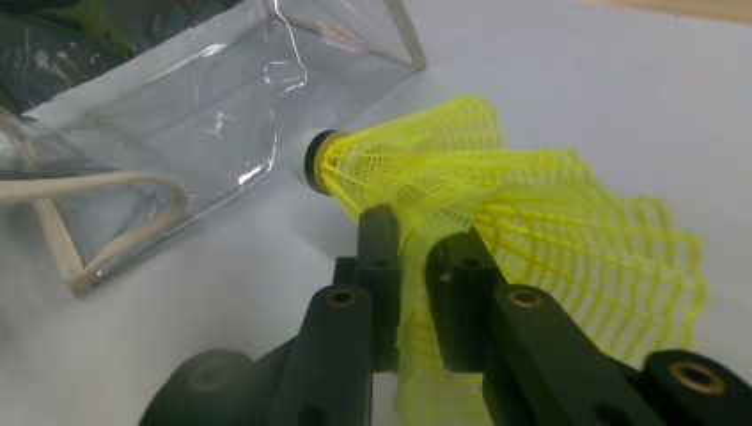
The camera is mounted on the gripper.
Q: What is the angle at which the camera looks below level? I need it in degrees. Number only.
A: 49
